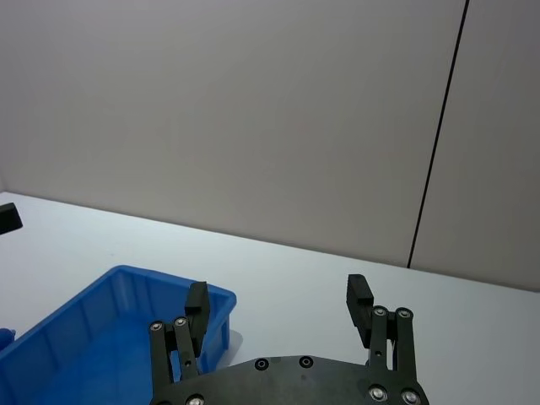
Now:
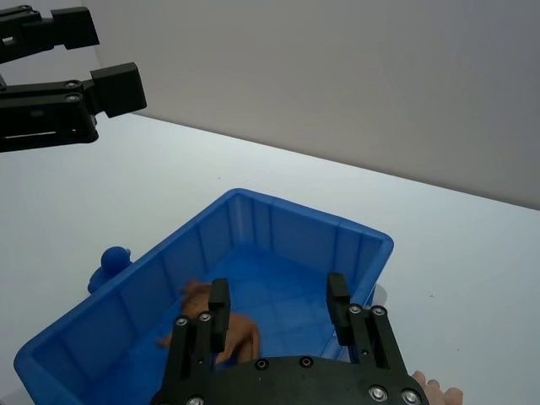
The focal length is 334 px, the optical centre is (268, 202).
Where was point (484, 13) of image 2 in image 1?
[299, 129]
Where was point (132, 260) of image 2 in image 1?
[17, 337]
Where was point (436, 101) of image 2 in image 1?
[282, 185]
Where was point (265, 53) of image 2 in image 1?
[151, 148]
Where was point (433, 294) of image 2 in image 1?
[277, 335]
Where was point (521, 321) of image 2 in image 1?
[335, 345]
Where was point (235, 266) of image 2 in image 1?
[119, 332]
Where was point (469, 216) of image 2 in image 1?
[312, 270]
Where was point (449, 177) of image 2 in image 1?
[301, 241]
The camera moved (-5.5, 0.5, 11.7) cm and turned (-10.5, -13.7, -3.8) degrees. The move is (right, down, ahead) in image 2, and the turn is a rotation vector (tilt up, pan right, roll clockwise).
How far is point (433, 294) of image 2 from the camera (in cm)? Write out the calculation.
In image 1: (277, 335)
Lens distortion: small
With the camera's turn undone = (277, 335) rotated by (10.5, 13.7, 3.8) degrees = (350, 274)
Parallax in x = 350 − 433 = -83 px
Pixels from centre = 350 − 268 = 82 px
Depth = (focal length × move right − pixels from centre × move ahead) ÷ parallax = (334 × (-5.5) − 82 × 11.7) ÷ (-83) = (-1837 − 959.4) ÷ (-83) = -2796.4 ÷ (-83) = 33.7 cm
